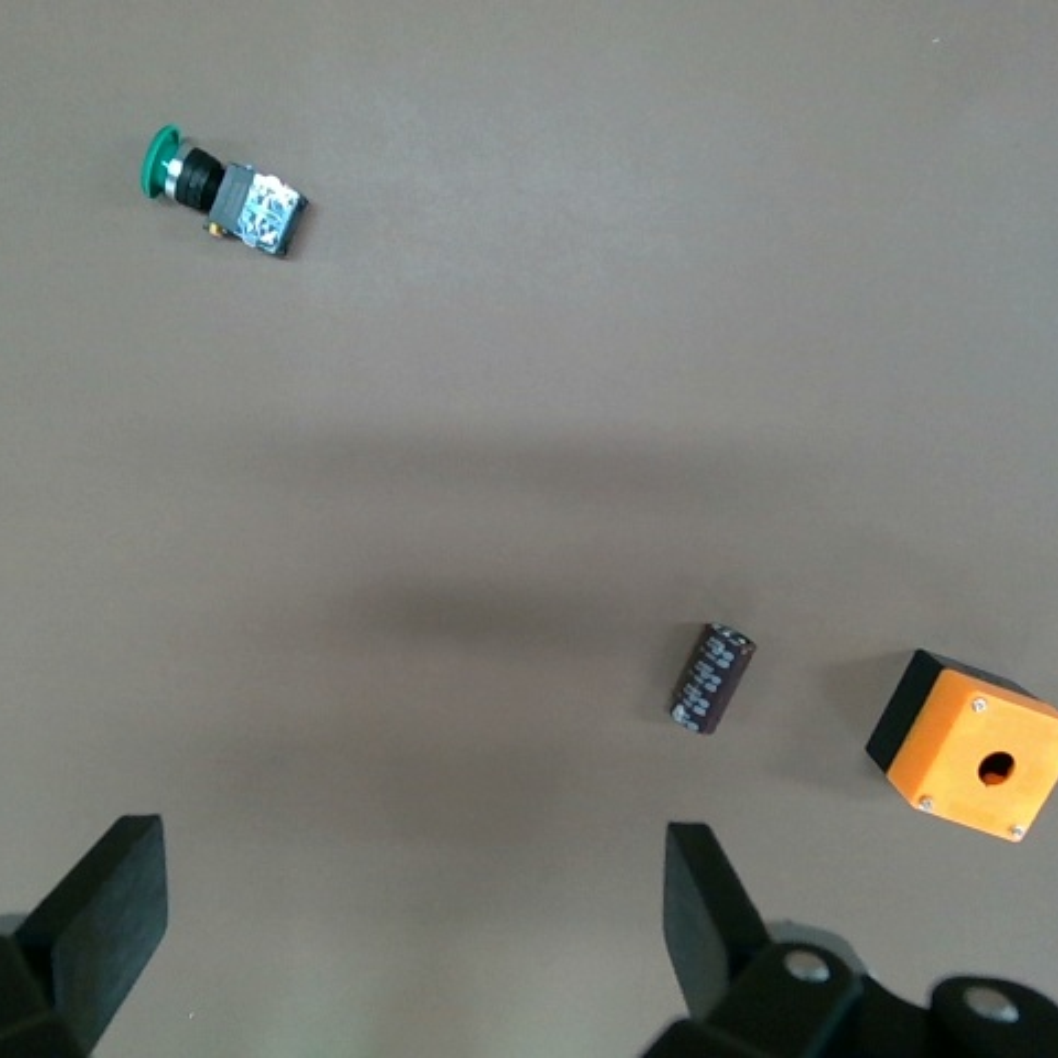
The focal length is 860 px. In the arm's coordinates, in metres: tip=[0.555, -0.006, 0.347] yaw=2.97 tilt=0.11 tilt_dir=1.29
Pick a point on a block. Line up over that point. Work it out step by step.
Block: at (970, 748)
Where the gripper would land: (462, 501)
Error right in the picture ≈ 0.287 m
Error up in the picture ≈ -0.136 m
Picture right, in the arm's axes = (cos(yaw), sin(yaw)) = (cos(2.97), sin(2.97)) = (-0.985, 0.171)
Picture up, in the arm's axes = (-sin(yaw), cos(yaw)) = (-0.171, -0.985)
Move = error right * picture right + error up * picture up = 0.287 * (-0.985, 0.171) + (-0.136) * (-0.171, -0.985) = (-0.259, 0.183) m
New position = tip + move = (0.555, -0.006) + (-0.259, 0.183) = (0.296, 0.177) m
Length of the move = sqrt((-0.259)^2 + 0.183^2) = 0.317 m
Lined up to begin with (within 0.02 m)? 0.317 >= 0.02, so no
